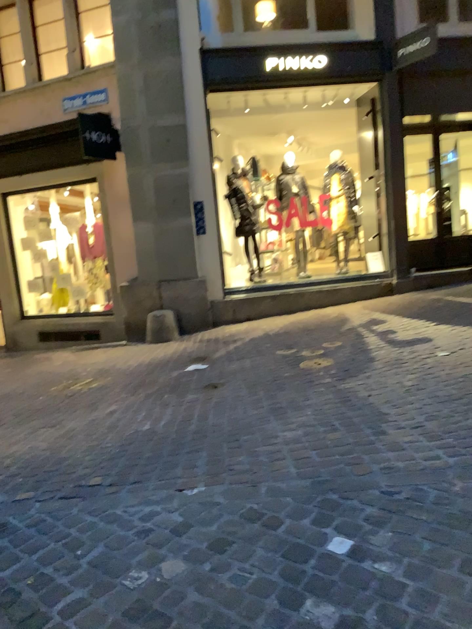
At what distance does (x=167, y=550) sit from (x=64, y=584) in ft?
1.24

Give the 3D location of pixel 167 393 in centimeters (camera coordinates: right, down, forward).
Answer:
(-56, 70, 430)

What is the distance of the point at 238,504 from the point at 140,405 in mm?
1938

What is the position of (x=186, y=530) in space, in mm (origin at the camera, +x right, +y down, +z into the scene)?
(-192, 893, 2088)

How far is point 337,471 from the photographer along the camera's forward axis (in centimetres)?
239

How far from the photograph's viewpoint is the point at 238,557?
1876 mm

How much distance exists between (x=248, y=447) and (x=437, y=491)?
105cm

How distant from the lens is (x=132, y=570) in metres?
1.89

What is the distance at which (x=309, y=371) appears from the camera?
427 cm

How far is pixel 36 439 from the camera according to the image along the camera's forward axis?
3.46 m

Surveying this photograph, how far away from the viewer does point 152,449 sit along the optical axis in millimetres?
2992

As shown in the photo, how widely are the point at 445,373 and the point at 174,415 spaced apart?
75.0 inches

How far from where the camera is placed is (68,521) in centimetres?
228

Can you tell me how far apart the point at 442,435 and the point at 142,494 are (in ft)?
4.95

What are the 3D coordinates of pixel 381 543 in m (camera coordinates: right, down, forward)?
(0.52, 0.83, 1.84)

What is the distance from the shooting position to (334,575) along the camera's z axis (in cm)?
172

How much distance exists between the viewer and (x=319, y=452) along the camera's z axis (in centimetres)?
263
